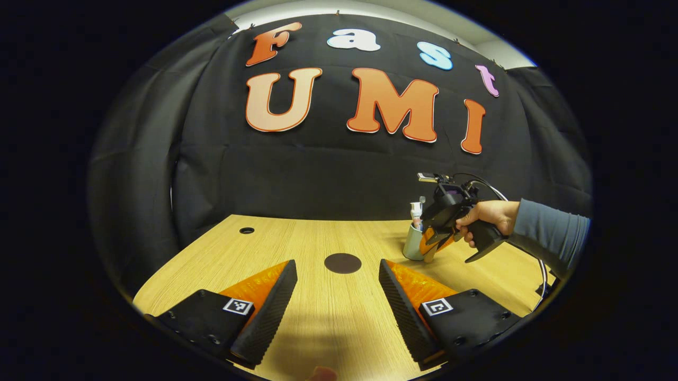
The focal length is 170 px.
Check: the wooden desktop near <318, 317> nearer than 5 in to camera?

no

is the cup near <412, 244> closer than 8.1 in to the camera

no

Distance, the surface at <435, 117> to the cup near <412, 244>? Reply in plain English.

A string stretched from the surface at <435, 117> to the cup near <412, 244> would measure 23.9 in.

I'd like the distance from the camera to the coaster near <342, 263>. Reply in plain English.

The estimated depth of the coaster near <342, 263> from the camera is 17.6 in.

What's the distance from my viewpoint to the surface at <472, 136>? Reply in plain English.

In camera coordinates, the surface at <472, 136> has a depth of 23.5 in.

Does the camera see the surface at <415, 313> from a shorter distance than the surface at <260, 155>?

yes

